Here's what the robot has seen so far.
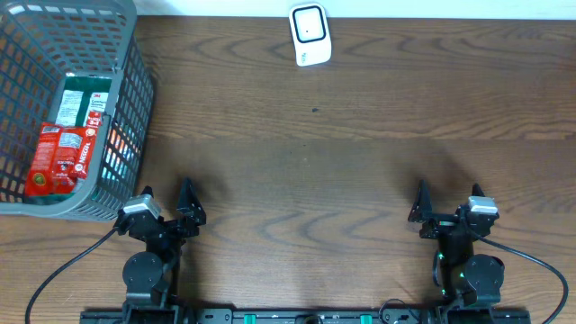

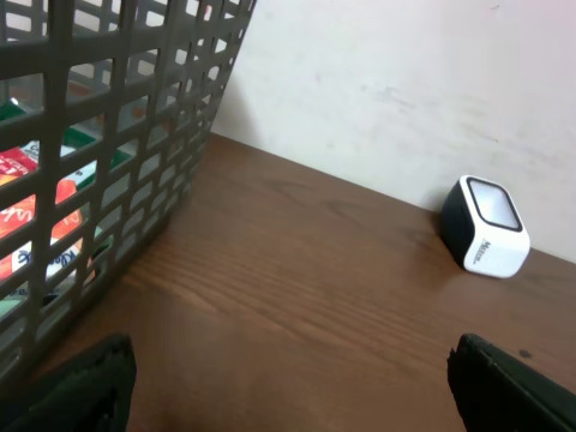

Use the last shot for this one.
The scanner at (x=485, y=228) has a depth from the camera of 48.5 cm.
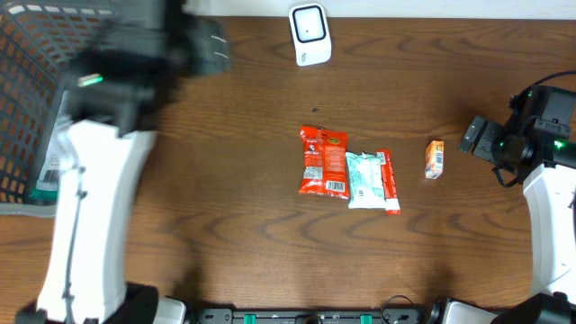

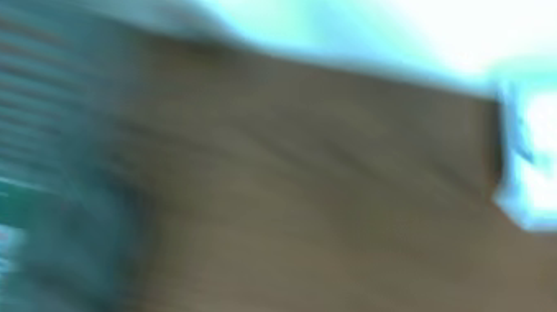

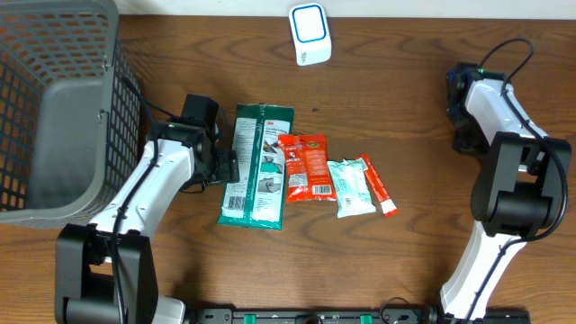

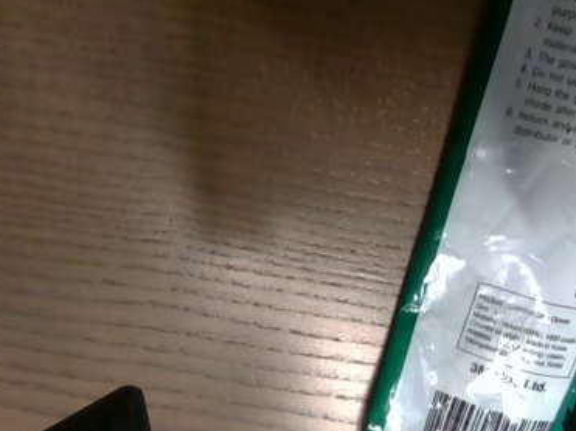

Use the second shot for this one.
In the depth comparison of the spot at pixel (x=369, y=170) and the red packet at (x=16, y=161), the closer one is the red packet at (x=16, y=161).
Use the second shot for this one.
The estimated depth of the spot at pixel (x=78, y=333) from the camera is 26.7 cm.
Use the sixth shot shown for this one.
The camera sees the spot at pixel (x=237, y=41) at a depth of 12.7 cm.
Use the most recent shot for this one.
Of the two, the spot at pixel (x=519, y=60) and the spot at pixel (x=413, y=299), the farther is the spot at pixel (x=413, y=299).
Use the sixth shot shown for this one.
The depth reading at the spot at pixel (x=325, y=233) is 13.9 cm.
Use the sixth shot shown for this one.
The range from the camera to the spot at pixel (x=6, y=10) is 13.2 cm.
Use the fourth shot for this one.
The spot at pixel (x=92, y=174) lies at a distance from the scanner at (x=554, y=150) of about 43.0 cm.
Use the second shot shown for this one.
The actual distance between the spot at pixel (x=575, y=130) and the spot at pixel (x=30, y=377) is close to 68.3 cm.
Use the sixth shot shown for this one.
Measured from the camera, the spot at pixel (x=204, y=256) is 14.6 cm away.
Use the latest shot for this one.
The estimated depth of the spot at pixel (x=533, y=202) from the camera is 12.1 cm.
